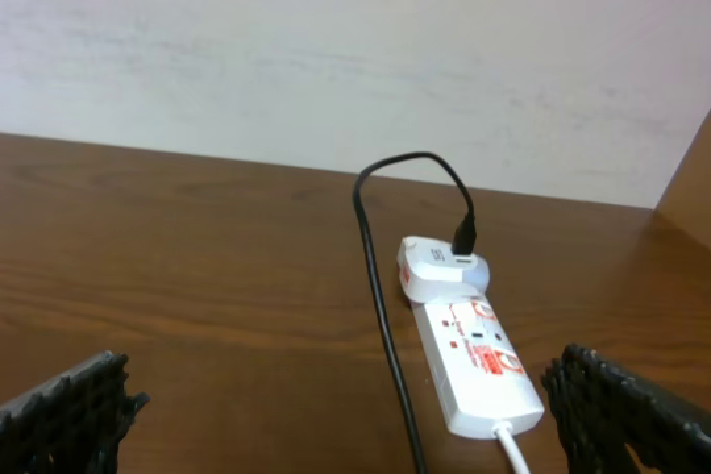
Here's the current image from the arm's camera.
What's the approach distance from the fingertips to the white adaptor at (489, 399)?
13.4 centimeters
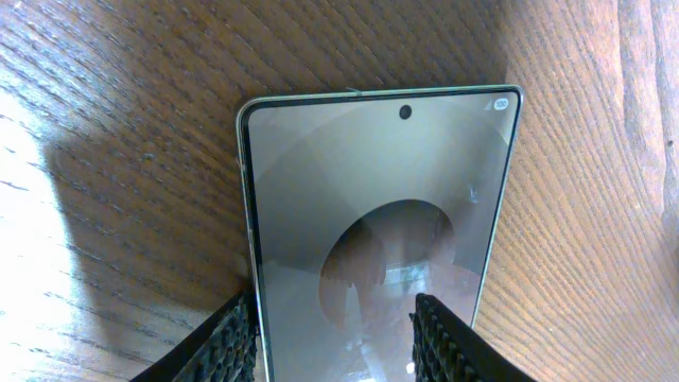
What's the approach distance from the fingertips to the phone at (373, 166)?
0.8 centimeters
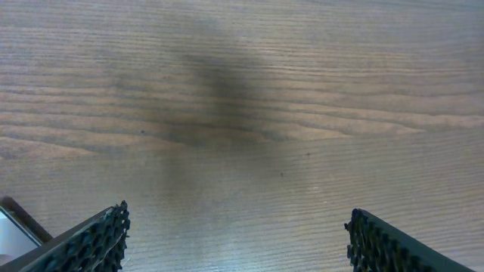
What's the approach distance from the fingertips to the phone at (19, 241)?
6.5 centimeters
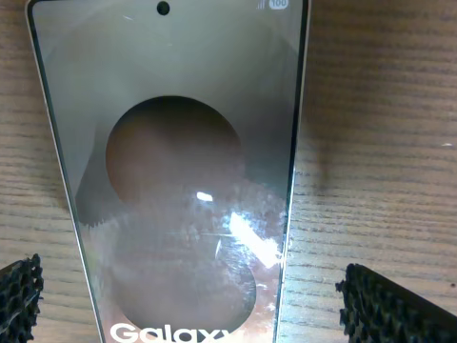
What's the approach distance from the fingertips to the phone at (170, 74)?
2.1 centimeters
